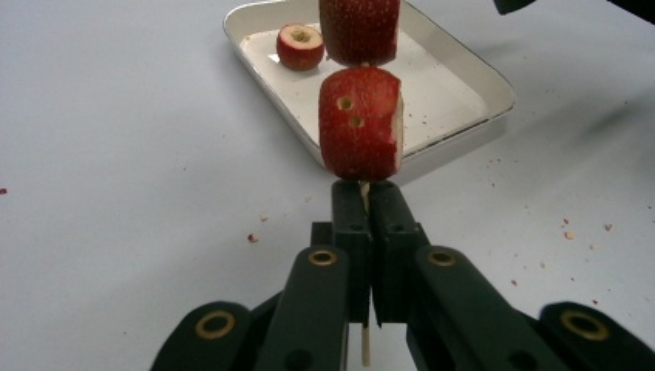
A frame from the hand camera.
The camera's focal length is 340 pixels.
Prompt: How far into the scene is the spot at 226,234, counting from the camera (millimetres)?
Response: ~141 millimetres.

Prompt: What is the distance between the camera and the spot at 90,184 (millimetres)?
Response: ~144 millimetres.

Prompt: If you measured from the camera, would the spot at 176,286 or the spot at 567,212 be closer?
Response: The spot at 176,286.

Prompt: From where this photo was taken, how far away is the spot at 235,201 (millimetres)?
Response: ~151 millimetres.

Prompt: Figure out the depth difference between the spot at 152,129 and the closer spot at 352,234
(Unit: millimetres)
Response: ~92 millimetres.

